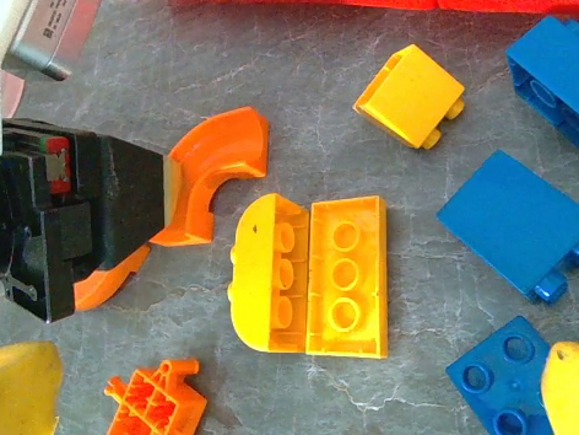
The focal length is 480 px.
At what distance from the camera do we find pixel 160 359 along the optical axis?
0.829 ft

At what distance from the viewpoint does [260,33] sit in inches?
10.85

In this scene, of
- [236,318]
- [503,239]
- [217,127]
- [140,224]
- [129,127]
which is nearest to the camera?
[503,239]

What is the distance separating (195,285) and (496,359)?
0.151m

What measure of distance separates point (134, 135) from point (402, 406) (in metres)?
0.227

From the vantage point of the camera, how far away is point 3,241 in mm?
175

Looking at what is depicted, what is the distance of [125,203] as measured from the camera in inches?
8.17

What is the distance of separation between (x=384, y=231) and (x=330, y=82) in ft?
0.287

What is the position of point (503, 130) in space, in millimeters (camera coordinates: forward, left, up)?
(191, -88, 35)

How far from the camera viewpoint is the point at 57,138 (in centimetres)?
17.1

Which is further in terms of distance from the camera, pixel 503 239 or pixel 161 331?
pixel 161 331

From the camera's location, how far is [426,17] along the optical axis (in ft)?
0.729

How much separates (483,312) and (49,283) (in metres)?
0.157

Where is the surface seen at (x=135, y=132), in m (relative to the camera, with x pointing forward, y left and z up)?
(0.311, 0.100, 0.056)

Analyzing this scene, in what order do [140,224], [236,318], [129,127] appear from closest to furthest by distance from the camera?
[236,318] → [140,224] → [129,127]

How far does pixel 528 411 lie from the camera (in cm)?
14.7

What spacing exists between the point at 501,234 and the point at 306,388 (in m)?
0.106

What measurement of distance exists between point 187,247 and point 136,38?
0.561 feet

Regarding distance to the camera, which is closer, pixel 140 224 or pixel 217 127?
pixel 140 224

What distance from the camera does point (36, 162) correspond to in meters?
0.163

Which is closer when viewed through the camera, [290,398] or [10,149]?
[10,149]

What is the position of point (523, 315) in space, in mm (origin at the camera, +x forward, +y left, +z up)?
(172, -84, -35)

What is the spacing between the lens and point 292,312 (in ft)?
0.679
